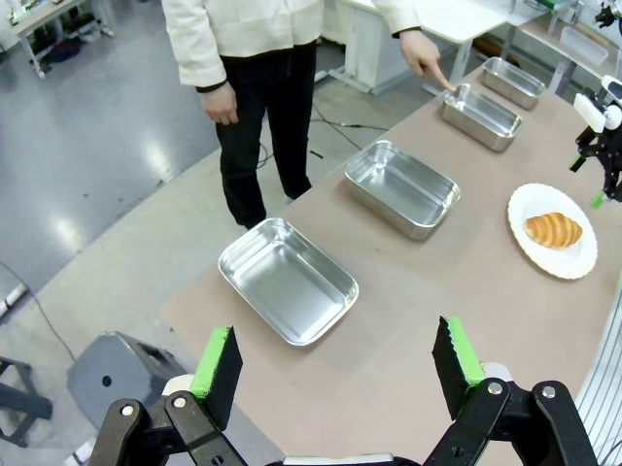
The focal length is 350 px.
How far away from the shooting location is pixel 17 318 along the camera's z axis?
137.5cm

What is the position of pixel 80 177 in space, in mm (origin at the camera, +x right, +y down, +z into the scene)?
(-1476, -391, 1899)

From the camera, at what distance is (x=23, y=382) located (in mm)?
1095

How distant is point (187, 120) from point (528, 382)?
2.27 metres

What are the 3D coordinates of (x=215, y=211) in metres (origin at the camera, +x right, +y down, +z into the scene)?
(-0.483, -0.137, 1.736)

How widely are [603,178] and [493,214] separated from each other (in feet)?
1.40

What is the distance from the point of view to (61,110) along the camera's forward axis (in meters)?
2.34

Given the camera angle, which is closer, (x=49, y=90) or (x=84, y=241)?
(x=84, y=241)

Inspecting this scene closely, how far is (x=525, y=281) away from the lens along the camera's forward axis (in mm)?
532

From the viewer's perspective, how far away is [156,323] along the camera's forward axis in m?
1.42

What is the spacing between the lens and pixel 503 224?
0.59 m

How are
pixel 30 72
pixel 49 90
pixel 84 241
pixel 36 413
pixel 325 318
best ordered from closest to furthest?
pixel 325 318 < pixel 36 413 < pixel 84 241 < pixel 49 90 < pixel 30 72

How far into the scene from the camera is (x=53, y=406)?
1148 mm

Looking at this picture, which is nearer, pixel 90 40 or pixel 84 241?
pixel 84 241

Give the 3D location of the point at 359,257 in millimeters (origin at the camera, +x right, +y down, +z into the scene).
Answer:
(77, 31, 556)

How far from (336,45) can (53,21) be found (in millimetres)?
3441

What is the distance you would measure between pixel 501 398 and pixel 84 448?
1.57m

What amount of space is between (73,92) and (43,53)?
1536 millimetres

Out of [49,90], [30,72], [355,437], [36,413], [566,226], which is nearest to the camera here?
[355,437]

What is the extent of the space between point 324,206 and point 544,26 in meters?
1.68

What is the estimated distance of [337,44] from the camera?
264.4 centimetres

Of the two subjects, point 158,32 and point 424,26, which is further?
point 158,32

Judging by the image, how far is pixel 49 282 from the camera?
4.940ft
